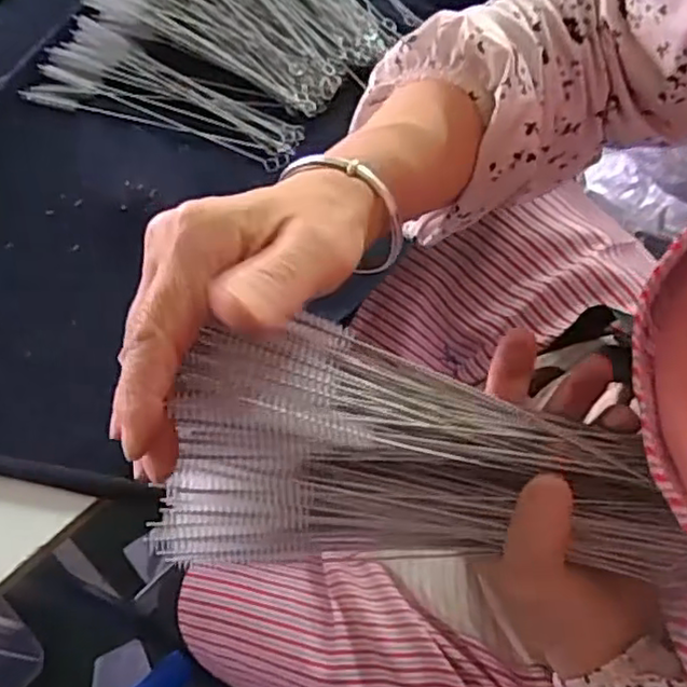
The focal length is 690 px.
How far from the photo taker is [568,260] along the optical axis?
59.7 centimetres

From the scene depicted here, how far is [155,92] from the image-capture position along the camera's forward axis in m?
0.580

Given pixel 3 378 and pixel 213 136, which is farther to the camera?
pixel 213 136

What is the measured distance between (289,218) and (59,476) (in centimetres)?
26.9

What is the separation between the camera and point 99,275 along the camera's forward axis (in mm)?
490

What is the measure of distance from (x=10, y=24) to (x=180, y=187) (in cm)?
25.7

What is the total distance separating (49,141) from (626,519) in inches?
19.54

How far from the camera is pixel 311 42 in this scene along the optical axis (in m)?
0.582

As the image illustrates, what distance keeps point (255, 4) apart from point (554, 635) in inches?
20.59

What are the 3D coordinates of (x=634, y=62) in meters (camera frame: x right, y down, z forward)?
(0.127, -0.121, 0.333)

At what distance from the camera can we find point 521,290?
59.6 cm

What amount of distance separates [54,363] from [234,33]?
0.311 meters

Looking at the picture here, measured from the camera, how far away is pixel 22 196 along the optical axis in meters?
0.521

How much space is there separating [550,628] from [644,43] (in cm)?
25.8

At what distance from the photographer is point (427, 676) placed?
46.7 centimetres

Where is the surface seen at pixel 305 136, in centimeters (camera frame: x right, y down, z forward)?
(-3.3, -15.7, 56.0)

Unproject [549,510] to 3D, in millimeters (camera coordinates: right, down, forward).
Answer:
(77, 66, 264)

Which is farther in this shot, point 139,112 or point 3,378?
point 139,112

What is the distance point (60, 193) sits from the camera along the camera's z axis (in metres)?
0.525

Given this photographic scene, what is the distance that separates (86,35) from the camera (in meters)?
0.596
